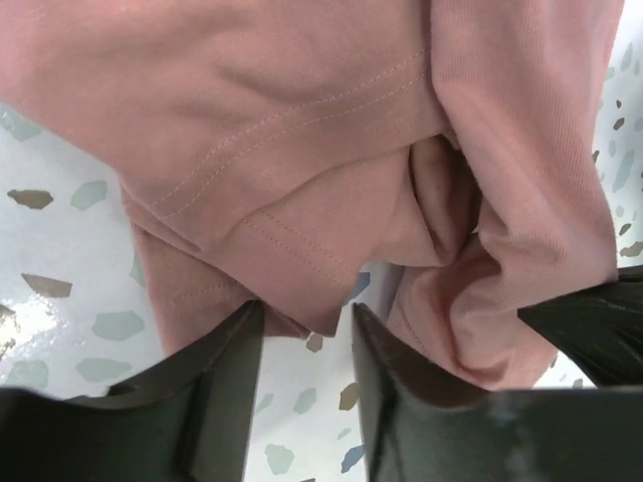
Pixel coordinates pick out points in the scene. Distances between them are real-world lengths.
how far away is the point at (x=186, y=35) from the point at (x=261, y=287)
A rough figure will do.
8 cm.
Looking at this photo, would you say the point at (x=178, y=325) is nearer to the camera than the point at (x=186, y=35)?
No.
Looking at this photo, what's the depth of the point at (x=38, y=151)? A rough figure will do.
11 cm.
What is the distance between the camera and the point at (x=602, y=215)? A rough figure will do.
12 cm.
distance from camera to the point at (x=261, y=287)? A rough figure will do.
13 cm.
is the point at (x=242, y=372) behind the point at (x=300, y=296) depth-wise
No.
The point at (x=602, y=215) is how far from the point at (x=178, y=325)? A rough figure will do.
14 cm.
